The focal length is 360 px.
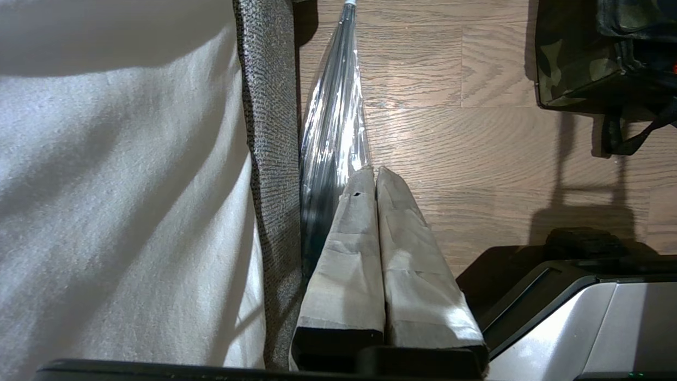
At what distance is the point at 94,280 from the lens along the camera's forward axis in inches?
5.10

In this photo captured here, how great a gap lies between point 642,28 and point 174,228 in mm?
515

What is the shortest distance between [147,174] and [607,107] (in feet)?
2.084

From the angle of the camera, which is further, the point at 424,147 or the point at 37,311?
the point at 424,147

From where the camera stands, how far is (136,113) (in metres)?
0.150

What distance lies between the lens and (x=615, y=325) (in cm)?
39.2

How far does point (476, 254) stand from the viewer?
0.627 m

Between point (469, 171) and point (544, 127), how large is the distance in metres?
0.140

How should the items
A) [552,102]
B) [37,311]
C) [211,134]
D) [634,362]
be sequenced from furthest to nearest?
1. [552,102]
2. [634,362]
3. [211,134]
4. [37,311]

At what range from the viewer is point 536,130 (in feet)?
1.918

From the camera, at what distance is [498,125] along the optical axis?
1.931 ft

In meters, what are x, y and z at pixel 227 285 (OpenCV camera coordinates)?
(-0.070, 0.060, 0.223)

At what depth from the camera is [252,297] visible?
0.256 meters

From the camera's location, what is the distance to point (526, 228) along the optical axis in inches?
24.09

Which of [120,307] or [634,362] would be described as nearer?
[120,307]

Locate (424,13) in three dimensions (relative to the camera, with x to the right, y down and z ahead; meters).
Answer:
(0.138, -0.284, 0.570)

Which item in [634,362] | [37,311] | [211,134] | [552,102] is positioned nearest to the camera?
[37,311]

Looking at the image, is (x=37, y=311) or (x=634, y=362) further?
(x=634, y=362)

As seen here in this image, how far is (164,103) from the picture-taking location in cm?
16.7

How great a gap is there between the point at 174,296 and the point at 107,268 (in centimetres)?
4.6

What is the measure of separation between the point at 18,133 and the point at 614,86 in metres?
0.584

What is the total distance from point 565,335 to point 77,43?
0.500m

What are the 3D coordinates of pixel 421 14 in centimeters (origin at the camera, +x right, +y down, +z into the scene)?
(13.5, -28.3, 57.0)
